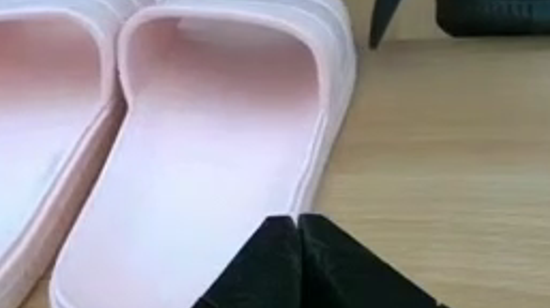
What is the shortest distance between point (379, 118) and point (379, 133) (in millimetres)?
11

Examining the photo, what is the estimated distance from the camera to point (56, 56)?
30.0cm

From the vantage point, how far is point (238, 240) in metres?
0.240

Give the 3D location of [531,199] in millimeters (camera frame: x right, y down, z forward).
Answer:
(103, 18, 285)

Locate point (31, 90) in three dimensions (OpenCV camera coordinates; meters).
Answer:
(-0.109, -0.028, 0.303)

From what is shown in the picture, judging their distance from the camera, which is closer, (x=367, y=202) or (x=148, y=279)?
(x=148, y=279)

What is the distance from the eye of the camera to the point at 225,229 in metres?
0.244

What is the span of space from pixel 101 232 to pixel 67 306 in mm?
32

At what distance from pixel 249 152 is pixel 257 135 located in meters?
0.010

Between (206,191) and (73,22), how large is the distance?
10.0 cm

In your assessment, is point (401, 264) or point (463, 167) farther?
point (463, 167)

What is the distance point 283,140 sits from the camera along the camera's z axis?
0.907ft

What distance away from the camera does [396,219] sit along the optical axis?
28.3cm

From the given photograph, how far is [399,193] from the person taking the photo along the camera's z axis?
0.294 meters

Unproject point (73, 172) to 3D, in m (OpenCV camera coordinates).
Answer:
(-0.082, 0.007, 0.278)

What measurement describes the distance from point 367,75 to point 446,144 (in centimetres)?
6.5

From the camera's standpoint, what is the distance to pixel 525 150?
0.308m

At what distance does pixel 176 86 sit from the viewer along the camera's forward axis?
29.9cm

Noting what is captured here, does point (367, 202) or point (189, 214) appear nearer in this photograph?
point (189, 214)

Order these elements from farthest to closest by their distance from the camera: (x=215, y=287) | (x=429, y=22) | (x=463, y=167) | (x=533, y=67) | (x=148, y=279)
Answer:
(x=429, y=22), (x=533, y=67), (x=463, y=167), (x=148, y=279), (x=215, y=287)

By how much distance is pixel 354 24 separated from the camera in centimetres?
49.3

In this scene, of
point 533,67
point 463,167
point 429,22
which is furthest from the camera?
point 429,22

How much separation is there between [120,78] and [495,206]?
16.6 centimetres
